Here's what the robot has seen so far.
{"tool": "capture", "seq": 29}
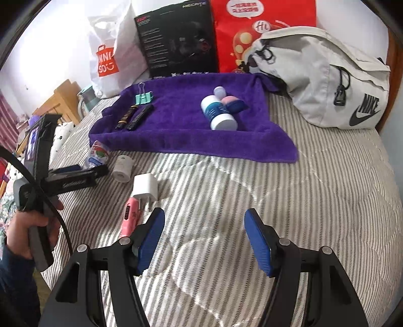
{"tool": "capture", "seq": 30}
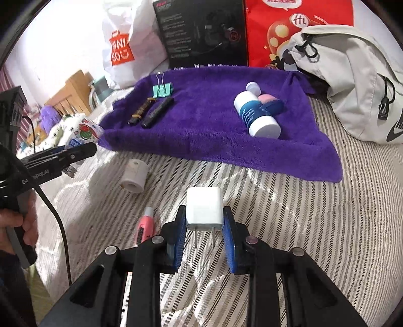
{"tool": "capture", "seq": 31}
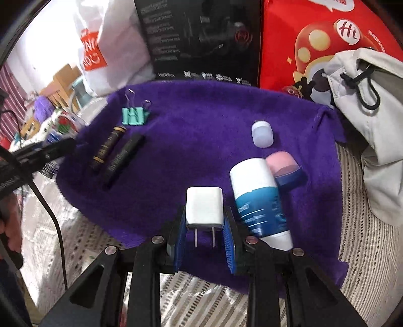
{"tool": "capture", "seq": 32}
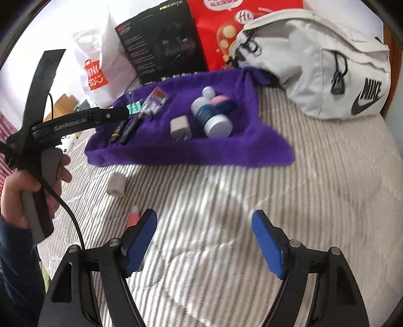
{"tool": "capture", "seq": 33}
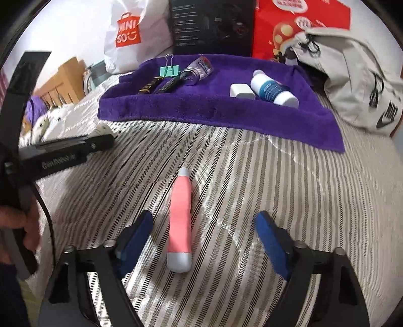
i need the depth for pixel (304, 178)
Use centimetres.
13.3
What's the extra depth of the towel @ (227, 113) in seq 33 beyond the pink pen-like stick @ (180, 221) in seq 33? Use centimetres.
5.5
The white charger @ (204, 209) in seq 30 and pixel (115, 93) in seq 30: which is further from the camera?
pixel (115, 93) in seq 30
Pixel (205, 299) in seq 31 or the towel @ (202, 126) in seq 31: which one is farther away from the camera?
towel @ (202, 126) in seq 31
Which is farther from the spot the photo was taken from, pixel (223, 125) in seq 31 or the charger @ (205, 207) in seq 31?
pixel (223, 125) in seq 31
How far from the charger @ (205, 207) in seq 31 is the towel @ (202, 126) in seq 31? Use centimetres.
11.5
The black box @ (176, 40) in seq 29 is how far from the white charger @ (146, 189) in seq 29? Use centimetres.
36.6
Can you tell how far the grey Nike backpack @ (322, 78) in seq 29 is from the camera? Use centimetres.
15.2
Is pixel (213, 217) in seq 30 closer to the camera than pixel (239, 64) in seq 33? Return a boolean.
true
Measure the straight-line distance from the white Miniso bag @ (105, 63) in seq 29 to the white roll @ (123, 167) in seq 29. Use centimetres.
35.3
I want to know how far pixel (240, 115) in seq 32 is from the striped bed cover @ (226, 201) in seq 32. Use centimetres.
14.1
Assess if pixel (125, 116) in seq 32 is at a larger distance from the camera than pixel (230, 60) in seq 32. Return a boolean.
false
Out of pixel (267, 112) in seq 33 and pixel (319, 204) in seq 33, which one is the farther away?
pixel (267, 112) in seq 33
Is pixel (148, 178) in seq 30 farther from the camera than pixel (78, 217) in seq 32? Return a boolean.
false
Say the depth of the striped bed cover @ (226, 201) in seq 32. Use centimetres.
17.3
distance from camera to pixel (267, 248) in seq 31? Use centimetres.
6.7
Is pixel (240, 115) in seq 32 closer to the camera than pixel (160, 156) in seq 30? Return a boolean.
false
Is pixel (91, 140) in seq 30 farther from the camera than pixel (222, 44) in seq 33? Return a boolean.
false
